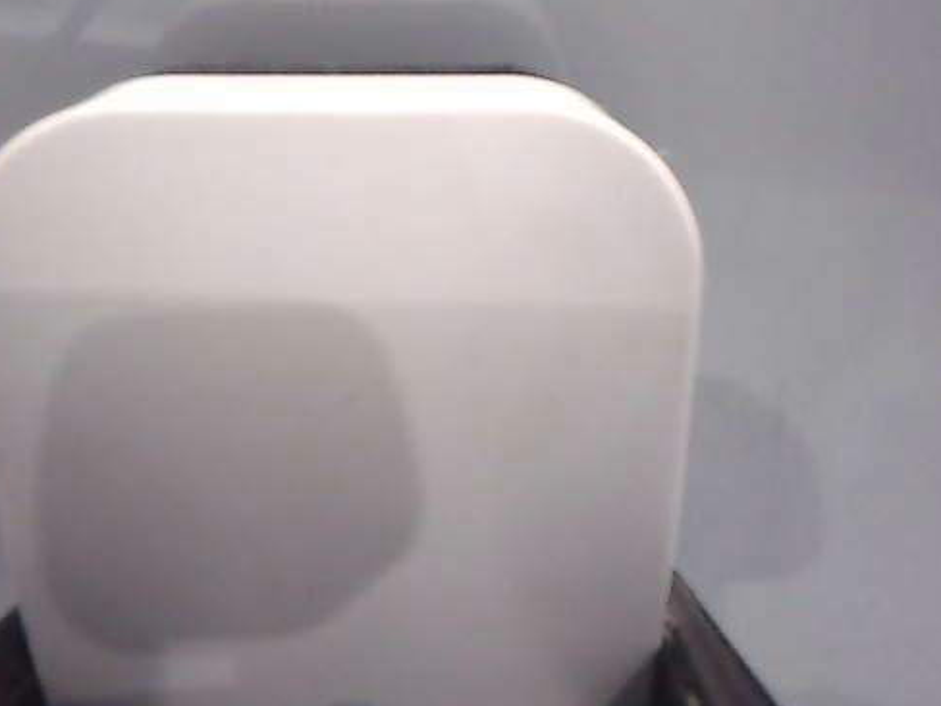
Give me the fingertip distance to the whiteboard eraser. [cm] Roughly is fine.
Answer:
4
